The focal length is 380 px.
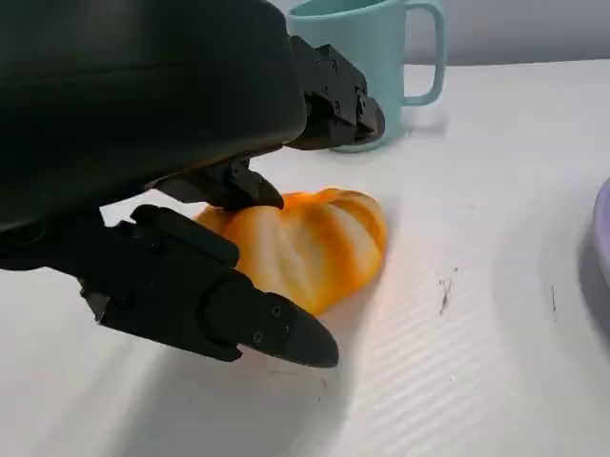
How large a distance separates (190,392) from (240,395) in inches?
0.90

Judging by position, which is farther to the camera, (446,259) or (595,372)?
(446,259)

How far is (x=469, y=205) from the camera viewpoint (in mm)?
218

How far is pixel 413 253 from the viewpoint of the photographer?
0.197 m

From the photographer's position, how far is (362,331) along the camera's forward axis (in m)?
0.168

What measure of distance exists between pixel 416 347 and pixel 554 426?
0.172 ft

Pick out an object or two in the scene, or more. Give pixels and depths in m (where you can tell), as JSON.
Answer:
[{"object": "bread", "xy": [305, 243]}, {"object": "mug", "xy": [381, 49], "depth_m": 0.232}]

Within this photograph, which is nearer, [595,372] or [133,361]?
[595,372]

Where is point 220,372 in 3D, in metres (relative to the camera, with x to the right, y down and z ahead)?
(-0.039, 0.063, 0.165)

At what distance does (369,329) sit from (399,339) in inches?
0.55

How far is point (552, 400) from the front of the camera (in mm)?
133

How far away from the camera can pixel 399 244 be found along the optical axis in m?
0.205

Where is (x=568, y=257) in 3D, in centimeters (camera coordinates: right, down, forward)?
(12.4, 1.3, 17.8)

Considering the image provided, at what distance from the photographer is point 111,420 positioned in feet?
0.512

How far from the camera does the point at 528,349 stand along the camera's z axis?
0.485 feet

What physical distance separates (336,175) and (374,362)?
0.146 metres

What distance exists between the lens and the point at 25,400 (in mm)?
171

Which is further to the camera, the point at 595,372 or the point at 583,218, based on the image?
the point at 583,218
